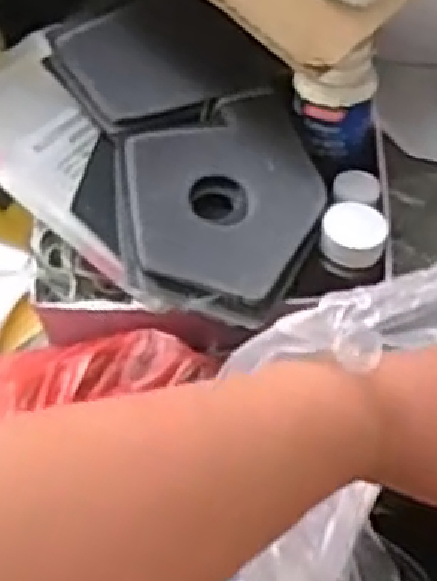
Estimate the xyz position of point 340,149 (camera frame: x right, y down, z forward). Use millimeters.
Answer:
(74, -85, 611)

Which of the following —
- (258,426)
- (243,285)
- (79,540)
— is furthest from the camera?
(243,285)

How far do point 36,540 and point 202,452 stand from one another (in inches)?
2.21

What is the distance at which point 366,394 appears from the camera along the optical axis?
350 millimetres

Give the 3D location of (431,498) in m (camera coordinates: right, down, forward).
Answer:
(0.076, 0.074, 0.365)

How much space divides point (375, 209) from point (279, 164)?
61 millimetres

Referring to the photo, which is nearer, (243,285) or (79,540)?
(79,540)

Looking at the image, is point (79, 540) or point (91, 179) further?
point (91, 179)

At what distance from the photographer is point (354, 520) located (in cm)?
43.1

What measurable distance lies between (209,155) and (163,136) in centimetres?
2.8

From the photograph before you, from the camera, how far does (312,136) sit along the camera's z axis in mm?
610

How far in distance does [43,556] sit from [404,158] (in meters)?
0.443

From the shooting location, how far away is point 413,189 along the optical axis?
663 mm

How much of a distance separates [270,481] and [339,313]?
59 mm

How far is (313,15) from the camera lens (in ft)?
1.735

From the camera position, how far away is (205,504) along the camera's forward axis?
12.54 inches

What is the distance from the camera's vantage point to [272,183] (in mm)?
583

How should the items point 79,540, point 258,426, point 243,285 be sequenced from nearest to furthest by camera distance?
point 79,540 → point 258,426 → point 243,285

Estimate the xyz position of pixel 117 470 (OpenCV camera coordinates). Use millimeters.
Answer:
(-29, 53, 312)

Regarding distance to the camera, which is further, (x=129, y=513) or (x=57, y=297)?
(x=57, y=297)

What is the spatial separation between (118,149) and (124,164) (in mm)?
11

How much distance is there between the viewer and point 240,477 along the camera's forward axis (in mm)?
326

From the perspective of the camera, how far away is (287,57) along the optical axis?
513mm
